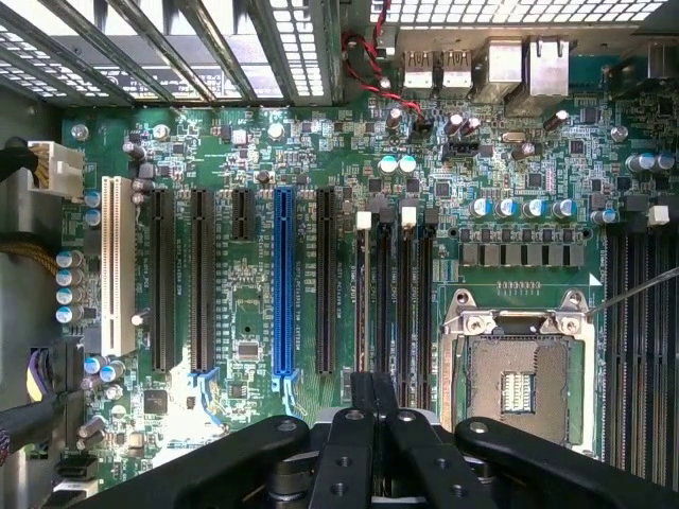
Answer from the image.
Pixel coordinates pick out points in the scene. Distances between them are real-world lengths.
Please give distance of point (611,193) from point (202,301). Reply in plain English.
Best guess: 0.209 m.
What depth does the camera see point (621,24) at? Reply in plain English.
It's 0.168 m away.
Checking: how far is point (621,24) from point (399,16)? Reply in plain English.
Straight line: 0.091 m.
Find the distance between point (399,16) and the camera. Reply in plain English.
Somewhere near 0.163 m.
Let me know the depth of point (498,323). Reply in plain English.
About 0.205 m.
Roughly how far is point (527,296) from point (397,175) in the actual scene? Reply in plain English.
Around 0.088 m, point to point.
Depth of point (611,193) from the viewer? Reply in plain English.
Maybe 0.206 m.
